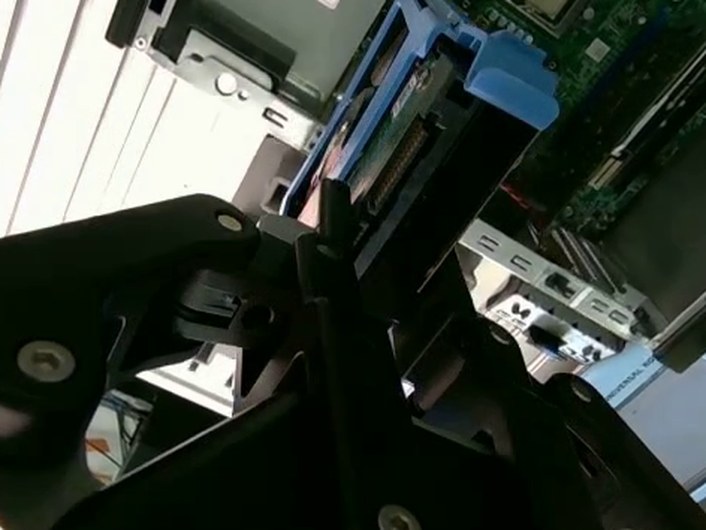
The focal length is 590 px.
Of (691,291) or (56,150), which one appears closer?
(691,291)

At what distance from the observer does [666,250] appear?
40.5cm

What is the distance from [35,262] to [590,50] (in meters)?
0.414

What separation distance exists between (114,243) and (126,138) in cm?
41.3

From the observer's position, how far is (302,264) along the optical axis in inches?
4.45

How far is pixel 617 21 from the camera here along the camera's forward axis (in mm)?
400

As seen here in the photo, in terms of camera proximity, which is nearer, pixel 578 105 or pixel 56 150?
pixel 578 105

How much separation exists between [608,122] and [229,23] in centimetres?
25.2

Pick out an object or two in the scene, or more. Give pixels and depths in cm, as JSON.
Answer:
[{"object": "circuit-board underside", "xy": [400, 153], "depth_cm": 13.6}]

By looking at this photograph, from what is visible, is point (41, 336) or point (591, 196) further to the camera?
point (591, 196)

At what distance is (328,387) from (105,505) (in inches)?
1.25

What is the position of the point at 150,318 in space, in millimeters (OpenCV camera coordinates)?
(-35, 9, 101)

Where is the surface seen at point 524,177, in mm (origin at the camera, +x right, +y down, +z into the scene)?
(128, -65, 448)

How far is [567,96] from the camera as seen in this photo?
1.399 feet

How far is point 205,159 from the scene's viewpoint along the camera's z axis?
0.474 m

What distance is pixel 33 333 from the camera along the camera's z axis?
7.1 cm

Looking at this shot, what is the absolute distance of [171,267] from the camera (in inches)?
3.76

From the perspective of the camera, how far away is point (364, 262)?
5.40 inches
